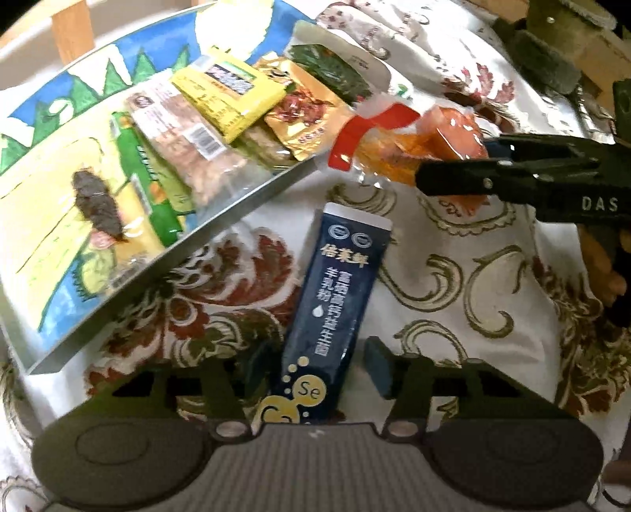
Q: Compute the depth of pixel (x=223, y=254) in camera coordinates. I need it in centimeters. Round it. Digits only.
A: 17
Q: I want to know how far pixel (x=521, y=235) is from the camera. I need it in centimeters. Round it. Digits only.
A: 17
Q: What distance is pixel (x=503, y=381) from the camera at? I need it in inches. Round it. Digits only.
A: 3
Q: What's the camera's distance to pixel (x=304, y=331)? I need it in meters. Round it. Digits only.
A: 0.14
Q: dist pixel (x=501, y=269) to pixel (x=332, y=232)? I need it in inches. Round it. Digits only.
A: 4
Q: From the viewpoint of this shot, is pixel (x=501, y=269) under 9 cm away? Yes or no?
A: No.
